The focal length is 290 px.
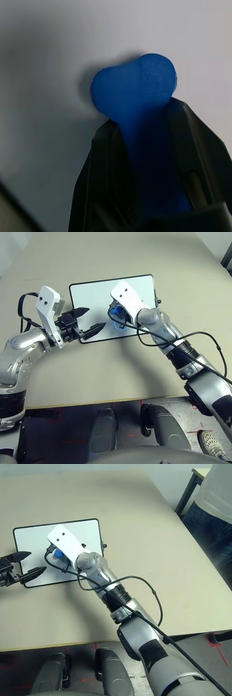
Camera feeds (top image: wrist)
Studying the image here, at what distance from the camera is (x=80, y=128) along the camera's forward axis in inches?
6.54

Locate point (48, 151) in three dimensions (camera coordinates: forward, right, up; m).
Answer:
(0.172, -0.038, -0.020)

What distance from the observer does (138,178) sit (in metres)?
0.12

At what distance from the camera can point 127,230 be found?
6.9 centimetres

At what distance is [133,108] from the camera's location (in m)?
0.12

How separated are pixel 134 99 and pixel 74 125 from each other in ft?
0.18

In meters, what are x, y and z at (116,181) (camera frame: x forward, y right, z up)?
(0.098, 0.000, -0.021)

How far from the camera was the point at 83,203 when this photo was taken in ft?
0.31

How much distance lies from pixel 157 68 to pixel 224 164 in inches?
1.90

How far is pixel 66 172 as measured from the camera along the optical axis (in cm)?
17.3

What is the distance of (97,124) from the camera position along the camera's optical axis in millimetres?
164

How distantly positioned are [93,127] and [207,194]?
3.71 inches

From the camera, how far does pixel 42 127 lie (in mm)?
170

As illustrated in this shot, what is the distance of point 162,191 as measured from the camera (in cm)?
12.4

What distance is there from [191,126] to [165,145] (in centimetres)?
2.4

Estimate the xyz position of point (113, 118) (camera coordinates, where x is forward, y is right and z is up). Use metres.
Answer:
(0.122, -0.001, -0.001)

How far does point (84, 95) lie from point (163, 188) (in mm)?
68
